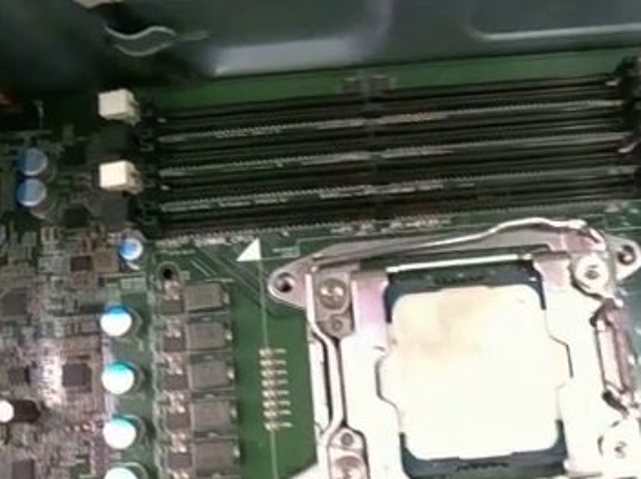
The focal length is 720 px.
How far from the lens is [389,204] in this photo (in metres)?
0.204

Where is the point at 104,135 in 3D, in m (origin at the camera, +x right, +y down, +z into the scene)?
(-0.058, -0.028, 0.195)

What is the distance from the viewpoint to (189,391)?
192mm

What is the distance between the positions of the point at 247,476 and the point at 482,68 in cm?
13.5

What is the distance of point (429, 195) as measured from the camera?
0.205 meters

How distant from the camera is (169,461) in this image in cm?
18.8

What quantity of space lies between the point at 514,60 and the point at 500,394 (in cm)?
9.9

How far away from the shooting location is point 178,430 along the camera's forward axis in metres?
0.191

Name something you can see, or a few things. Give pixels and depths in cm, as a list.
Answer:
- cpu [473,369]: 18.7 cm
- motherboard socket [344,383]: 18.9 cm

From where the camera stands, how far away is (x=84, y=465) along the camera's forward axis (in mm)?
189

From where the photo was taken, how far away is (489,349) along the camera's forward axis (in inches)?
7.43

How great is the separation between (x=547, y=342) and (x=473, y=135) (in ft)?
0.204

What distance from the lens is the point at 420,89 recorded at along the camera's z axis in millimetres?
212

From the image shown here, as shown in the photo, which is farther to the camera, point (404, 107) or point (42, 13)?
point (404, 107)

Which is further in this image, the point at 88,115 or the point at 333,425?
the point at 88,115

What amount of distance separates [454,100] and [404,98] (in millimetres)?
15

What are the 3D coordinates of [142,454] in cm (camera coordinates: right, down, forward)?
(-4.8, 5.8, 18.9)
